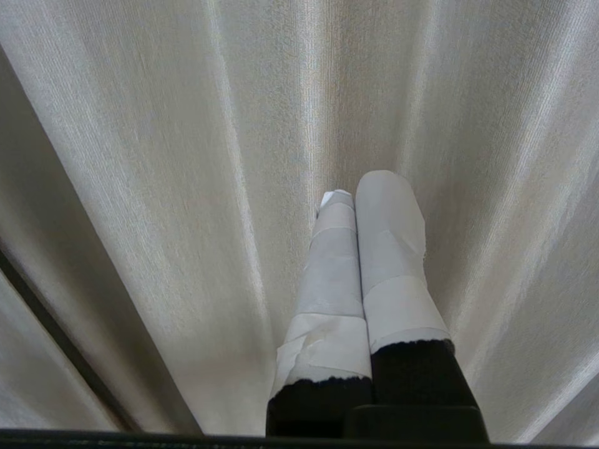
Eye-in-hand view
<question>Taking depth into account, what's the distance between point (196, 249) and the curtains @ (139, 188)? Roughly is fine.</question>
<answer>It's about 5 centimeters.</answer>
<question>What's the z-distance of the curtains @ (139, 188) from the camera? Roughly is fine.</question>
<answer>24 centimeters from the camera.</answer>
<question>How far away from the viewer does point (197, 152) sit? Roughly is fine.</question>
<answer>The camera is 24 centimeters from point (197, 152).</answer>
